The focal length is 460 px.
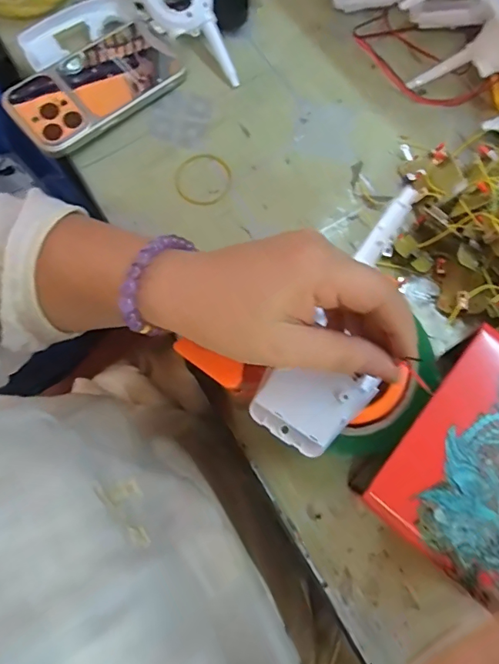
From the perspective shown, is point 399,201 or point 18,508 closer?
point 18,508

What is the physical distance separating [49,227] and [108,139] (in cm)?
16.6

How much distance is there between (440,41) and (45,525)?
1.583 feet

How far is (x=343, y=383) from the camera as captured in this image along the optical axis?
0.849 feet

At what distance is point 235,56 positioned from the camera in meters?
0.41

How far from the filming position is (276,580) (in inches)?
14.63

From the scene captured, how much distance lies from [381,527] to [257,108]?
0.35 meters

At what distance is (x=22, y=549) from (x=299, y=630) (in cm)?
23.4

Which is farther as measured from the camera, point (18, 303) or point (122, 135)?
point (122, 135)

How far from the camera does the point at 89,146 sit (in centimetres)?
40.3

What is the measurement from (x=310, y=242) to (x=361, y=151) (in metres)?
0.22

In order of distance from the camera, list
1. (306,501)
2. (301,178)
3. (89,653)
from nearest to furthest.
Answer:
(89,653), (306,501), (301,178)

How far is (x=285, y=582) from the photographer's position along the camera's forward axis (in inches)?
14.80

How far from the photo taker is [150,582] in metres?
0.26

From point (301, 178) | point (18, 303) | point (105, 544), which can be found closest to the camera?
point (105, 544)

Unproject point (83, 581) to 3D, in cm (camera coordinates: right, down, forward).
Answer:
(-7.5, 11.3, 23.3)

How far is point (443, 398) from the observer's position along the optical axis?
24.2 centimetres

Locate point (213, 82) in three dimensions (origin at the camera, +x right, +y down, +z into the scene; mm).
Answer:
(-32, -230, 405)

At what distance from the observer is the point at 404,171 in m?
0.36

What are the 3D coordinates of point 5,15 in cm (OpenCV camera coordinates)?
(-23.6, -31.1, 44.1)

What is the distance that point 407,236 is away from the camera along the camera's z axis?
34.3 centimetres

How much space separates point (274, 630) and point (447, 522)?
160 mm

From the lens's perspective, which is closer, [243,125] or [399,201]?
[399,201]
